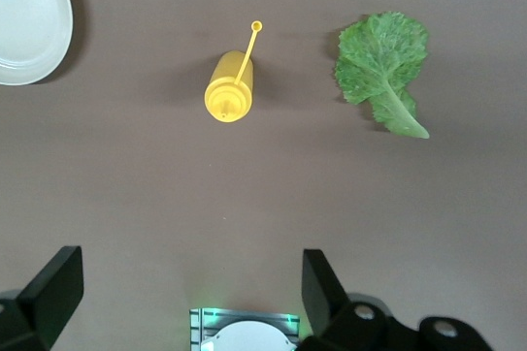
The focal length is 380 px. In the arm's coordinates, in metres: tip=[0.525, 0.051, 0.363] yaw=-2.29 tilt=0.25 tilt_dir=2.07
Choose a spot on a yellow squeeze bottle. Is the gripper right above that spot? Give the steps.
Yellow squeeze bottle: at (227, 93)
Going straight down, the gripper lands at: (225, 108)
Error right in the image: about 0.001 m
Error up in the image: about 0.014 m
Image right, in the arm's axes = (cos(yaw), sin(yaw)) = (cos(-2.29), sin(-2.29)) = (-0.659, -0.752)
Image up, in the arm's axes = (-sin(yaw), cos(yaw)) = (0.752, -0.659)
Move = error right * image right + error up * image up = 0.001 * (-0.659, -0.752) + 0.014 * (0.752, -0.659) = (0.010, -0.010) m
Target = tip + move = (0.525, 0.051) + (0.010, -0.010) = (0.535, 0.041) m
Length of the move = sqrt(0.010^2 + (-0.010)^2) = 0.014 m
Lined up (within 0.02 m)? 0.014 < 0.02, so yes
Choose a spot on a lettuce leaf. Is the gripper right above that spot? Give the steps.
Lettuce leaf: at (383, 71)
Going straight down, the gripper lands at: (225, 108)
Error right in the image: about 0.188 m
Error up in the image: about 0.008 m
Image right, in the arm's axes = (cos(yaw), sin(yaw)) = (cos(-2.29), sin(-2.29)) = (-0.659, -0.752)
Image up, in the arm's axes = (-sin(yaw), cos(yaw)) = (0.752, -0.659)
Move = error right * image right + error up * image up = 0.188 * (-0.659, -0.752) + 0.008 * (0.752, -0.659) = (-0.118, -0.147) m
Target = tip + move = (0.525, 0.051) + (-0.118, -0.147) = (0.407, -0.096) m
Length of the move = sqrt((-0.118)^2 + (-0.147)^2) = 0.189 m
Lined up (within 0.02 m)? 0.189 >= 0.02, so no
